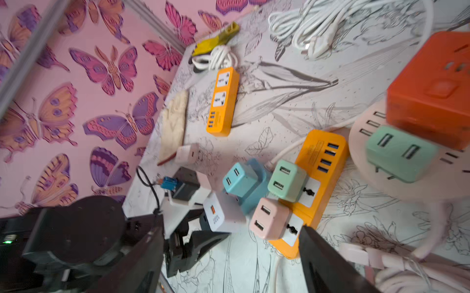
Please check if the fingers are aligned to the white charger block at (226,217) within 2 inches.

No

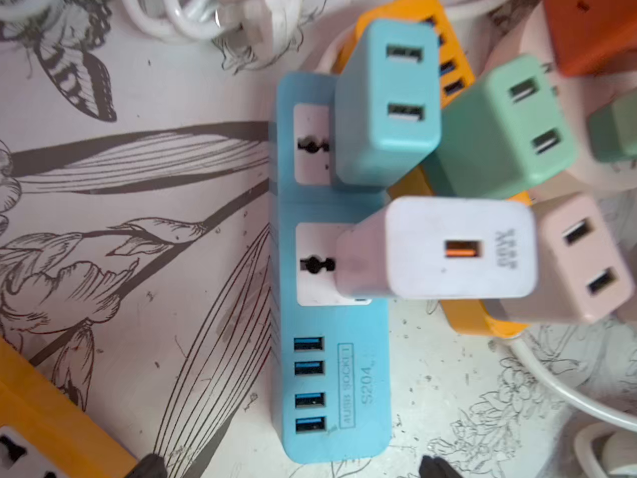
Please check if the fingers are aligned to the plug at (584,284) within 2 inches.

No

